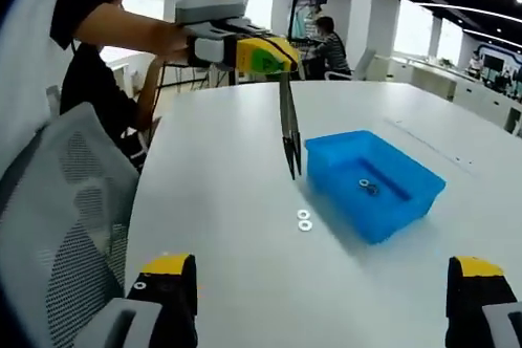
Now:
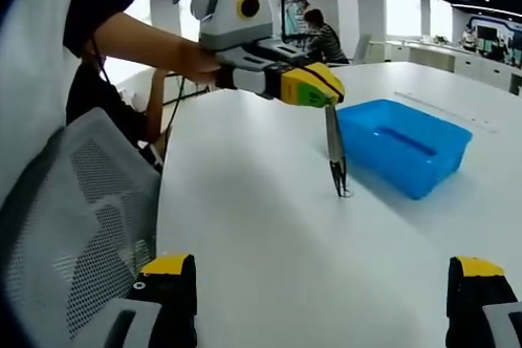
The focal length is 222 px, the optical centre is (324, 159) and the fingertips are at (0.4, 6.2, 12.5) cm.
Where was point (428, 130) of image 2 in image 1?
[402, 171]
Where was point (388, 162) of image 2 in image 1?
[353, 201]
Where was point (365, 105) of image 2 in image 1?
[345, 135]
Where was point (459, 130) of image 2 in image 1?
[433, 177]
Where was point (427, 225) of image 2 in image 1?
[381, 274]
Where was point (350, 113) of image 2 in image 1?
[326, 142]
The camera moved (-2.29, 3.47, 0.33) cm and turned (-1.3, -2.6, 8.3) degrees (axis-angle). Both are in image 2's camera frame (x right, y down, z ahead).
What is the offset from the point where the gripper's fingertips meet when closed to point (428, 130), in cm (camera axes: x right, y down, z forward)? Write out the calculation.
Match in image 1: (402, 171)
Lens distortion: too large to triangulate
Depth ≈ 30.3 cm
Right of the camera ≈ 15.5 cm
Down from the camera ≈ -4.3 cm
From the fingertips = (right, down, depth) - fingertips = (15.5, -4.3, 30.3) - (0.4, 6.2, 12.5) = (15.1, -10.5, 17.8) cm
Would closing now pinch that exact spot? no
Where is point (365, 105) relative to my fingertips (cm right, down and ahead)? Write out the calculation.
Match in image 1: (345, 135)
Lens distortion: too large to triangulate
Depth ≈ 33.9 cm
Right of the camera ≈ 6.4 cm
Down from the camera ≈ -8.6 cm
From the fingertips = (right, down, depth) - fingertips = (6.4, -8.6, 33.9) - (0.4, 6.2, 12.5) = (6.0, -14.8, 21.4) cm
Would closing now pinch that exact spot? no
